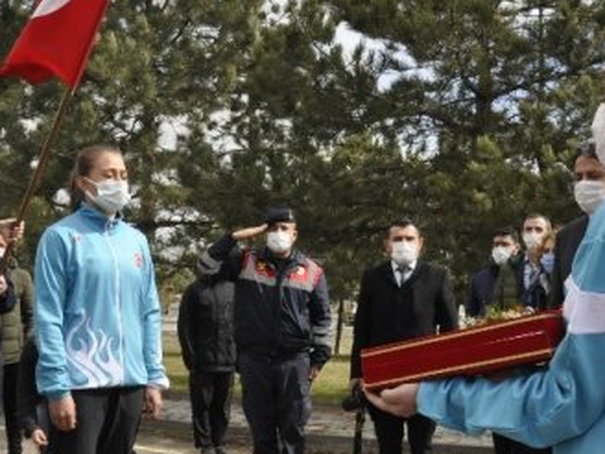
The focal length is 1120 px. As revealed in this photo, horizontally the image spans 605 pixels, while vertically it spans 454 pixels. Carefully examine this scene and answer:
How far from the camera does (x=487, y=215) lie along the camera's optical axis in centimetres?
1496

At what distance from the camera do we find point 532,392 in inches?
85.6

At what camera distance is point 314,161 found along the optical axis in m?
17.7

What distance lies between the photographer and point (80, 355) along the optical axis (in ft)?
16.0

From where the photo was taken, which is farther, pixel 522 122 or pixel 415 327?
pixel 522 122

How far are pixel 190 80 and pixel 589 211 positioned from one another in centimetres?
1694

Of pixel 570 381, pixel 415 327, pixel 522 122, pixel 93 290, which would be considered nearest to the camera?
pixel 570 381

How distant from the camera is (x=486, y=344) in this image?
90.9 inches

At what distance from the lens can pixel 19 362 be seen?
9207mm

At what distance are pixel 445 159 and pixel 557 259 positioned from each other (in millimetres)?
11544

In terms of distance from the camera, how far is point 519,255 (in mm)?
8840

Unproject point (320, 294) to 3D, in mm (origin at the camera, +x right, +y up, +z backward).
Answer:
(130, -497, -8278)

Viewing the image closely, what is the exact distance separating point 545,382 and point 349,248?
51.8 feet

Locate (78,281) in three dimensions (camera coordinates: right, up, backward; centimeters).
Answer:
(-99, -24, -500)

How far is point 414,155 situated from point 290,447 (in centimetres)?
1024

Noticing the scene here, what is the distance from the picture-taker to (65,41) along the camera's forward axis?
19.7ft

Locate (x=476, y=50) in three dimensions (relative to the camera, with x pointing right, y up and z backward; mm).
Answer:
(2511, 2533, -16185)

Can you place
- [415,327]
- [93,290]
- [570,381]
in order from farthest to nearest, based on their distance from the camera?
[415,327] > [93,290] > [570,381]

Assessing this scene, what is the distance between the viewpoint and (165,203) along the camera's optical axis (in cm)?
2060

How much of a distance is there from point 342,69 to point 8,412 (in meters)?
9.24

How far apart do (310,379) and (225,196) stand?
986cm

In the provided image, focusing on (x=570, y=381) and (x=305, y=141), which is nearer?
(x=570, y=381)

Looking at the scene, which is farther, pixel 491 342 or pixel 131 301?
pixel 131 301
